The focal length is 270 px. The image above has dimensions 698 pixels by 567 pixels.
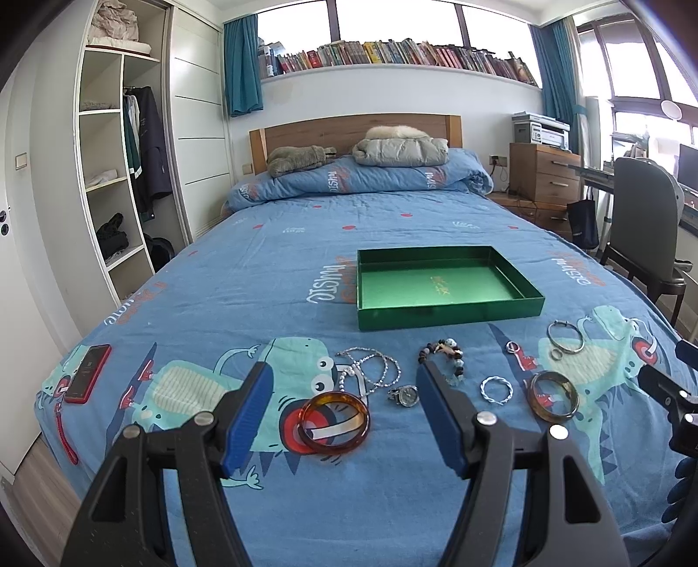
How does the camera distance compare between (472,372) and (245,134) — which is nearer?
(472,372)

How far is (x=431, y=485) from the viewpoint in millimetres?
183

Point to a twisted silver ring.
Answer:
(496, 389)

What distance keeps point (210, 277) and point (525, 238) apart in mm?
881

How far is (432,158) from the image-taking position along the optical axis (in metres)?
1.299

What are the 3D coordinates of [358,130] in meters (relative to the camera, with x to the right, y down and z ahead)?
(0.093, -1.148, 1.634)

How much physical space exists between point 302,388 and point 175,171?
1529mm

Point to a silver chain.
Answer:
(371,371)

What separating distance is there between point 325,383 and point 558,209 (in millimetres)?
2071

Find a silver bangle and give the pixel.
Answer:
[566,341]

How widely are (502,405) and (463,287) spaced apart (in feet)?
0.807

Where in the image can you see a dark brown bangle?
(553, 395)

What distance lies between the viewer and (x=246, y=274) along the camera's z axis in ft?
1.928

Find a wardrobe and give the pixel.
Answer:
(118, 175)

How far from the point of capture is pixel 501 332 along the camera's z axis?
1.080ft

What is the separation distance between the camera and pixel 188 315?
1.499 ft

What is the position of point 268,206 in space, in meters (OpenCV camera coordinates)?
(-0.415, -0.475, 1.357)

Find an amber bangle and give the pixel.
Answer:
[335, 422]

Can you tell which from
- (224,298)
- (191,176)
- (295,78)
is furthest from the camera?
(295,78)

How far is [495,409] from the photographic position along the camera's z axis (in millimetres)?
234

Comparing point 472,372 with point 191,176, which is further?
point 191,176

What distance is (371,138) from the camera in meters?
1.414

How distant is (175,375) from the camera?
32.5 centimetres
